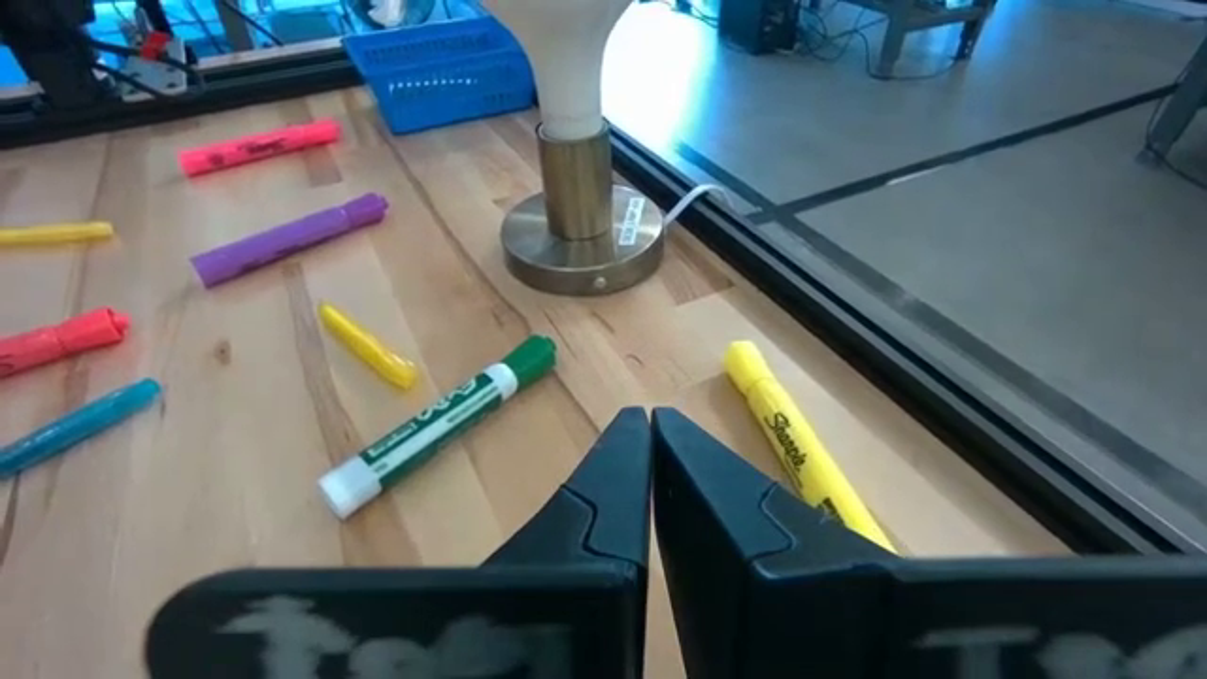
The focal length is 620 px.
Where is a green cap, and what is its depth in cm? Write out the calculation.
Pixel: (530, 359)
Edge pixels: (511, 370), (555, 347)
Apparent size = √((555 − 511)² + (370 − 347)²) = 50 px
Actual size ≈ 2.4 cm
Depth = focal length × actual size ÷ apparent size = 620 × 2.4 ÷ 50 = 29.8 cm
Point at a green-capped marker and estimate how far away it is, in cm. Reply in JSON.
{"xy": [353, 481], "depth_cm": 23.9}
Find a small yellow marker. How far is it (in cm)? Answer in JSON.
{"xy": [44, 234], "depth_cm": 39.9}
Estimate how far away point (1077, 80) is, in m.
2.928
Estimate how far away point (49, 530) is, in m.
0.242
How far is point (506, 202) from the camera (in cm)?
43.1
